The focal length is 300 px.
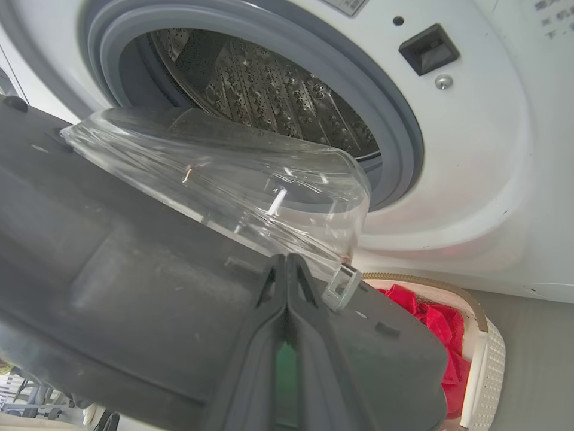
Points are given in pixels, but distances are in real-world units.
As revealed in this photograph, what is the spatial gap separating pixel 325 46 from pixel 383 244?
32.1 centimetres

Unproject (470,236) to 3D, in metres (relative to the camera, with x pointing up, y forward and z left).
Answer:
(-0.020, 0.289, -0.177)

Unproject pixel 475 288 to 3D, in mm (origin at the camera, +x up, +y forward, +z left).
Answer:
(-115, 469, -295)

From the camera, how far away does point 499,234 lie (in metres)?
0.262

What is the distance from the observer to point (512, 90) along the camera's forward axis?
132 mm

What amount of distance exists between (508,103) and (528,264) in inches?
9.42

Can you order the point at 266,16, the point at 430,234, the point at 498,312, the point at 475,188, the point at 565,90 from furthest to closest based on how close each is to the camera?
the point at 498,312
the point at 430,234
the point at 475,188
the point at 266,16
the point at 565,90

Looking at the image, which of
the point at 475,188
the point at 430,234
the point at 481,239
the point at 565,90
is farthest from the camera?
the point at 430,234

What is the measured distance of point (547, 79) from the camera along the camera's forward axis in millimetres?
111

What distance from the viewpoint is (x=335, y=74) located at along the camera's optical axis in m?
0.167

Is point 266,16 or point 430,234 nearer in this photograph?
point 266,16

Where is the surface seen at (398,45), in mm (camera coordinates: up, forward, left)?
(79, 137, -52)

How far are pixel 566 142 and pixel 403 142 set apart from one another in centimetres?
8.9

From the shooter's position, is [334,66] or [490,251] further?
[490,251]

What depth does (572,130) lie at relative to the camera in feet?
0.424

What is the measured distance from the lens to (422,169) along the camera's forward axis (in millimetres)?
239

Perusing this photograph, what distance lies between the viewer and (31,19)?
0.221 meters

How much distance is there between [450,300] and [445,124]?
357 millimetres

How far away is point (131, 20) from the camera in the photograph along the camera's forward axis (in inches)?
6.66

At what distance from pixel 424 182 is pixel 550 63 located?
0.521 ft

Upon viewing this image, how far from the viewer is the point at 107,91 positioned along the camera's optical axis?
0.946 feet

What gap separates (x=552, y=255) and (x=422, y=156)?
0.161 metres
